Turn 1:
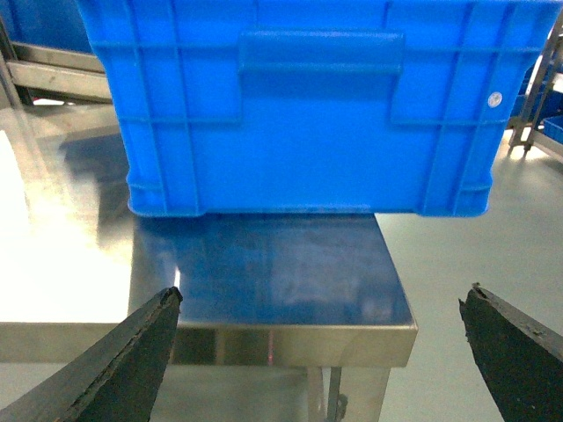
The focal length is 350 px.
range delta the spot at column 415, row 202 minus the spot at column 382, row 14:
8.0 centimeters
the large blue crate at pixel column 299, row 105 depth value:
26.0 centimeters
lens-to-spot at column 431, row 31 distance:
23.8 centimeters
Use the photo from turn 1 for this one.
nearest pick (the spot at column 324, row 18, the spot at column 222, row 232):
The spot at column 324, row 18
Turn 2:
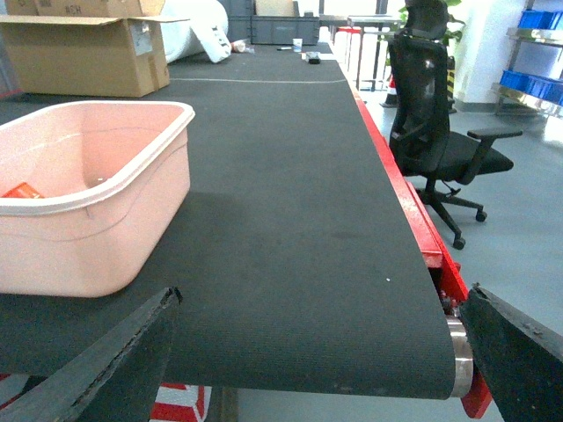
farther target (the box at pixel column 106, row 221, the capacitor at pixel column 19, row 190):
The capacitor
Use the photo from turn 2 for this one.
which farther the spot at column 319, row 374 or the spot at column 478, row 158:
The spot at column 478, row 158
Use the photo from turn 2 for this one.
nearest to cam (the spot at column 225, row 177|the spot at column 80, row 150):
The spot at column 80, row 150
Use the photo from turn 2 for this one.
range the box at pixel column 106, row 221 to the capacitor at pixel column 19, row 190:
22.7 centimeters
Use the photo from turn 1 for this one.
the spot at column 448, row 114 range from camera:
26.9 centimeters
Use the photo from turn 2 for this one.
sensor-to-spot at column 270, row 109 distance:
110.6 centimeters
